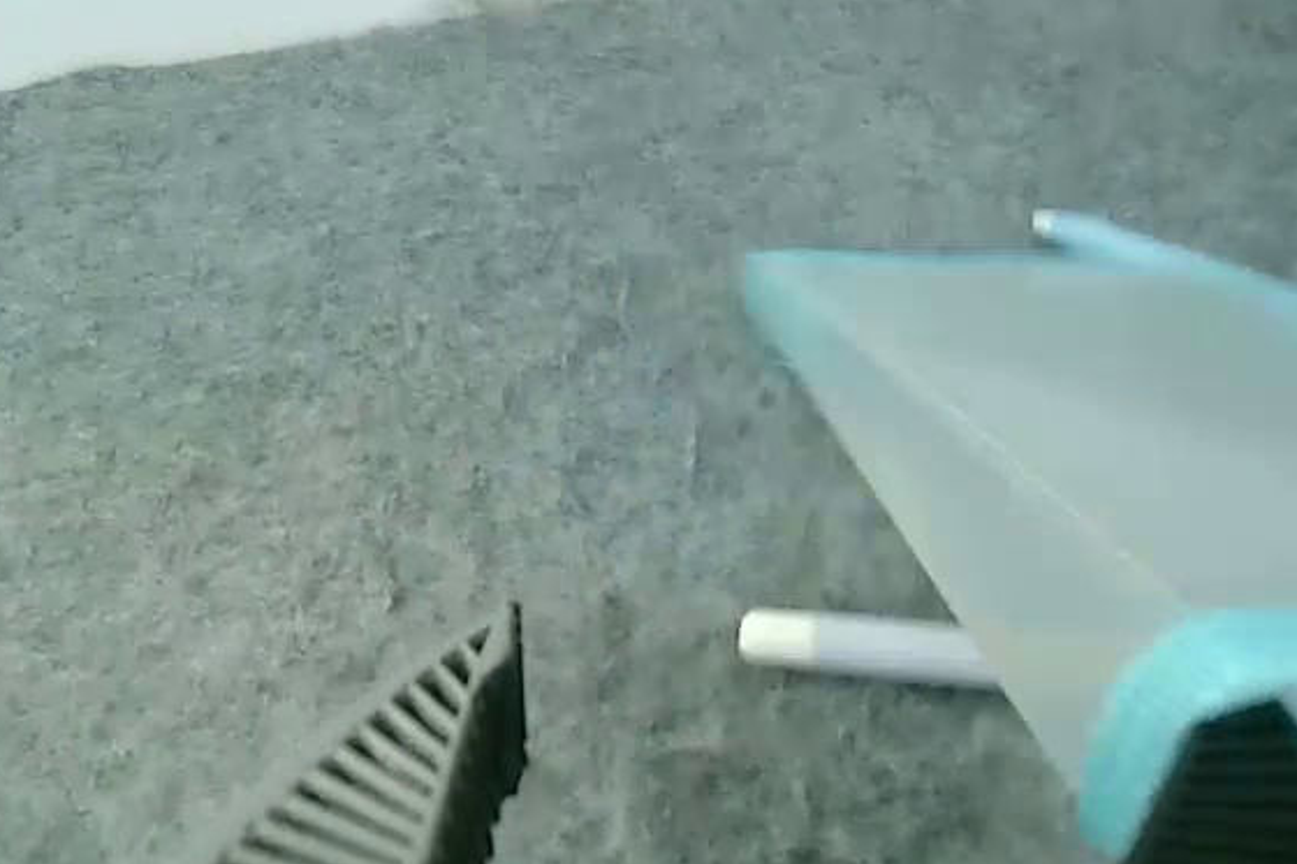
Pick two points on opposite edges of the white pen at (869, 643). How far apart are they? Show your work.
Actual span ≈ 1.2 cm
Endpoints: (867, 676), (872, 616)
Span in the image = √((872 - 867)² + (676 - 616)²) = 60 px
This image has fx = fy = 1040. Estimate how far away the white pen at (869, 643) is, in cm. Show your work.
Distance from the camera = focal length · actual span / span in the image = 1040 · 1.2 / 60 = 20.8 cm
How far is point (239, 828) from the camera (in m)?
0.090
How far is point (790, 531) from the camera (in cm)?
23.6
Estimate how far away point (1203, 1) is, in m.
0.323
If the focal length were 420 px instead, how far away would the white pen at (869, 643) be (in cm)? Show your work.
Distance from the camera = focal length · actual span / span in the image = 420 · 1.2 / 60 = 8.4 cm
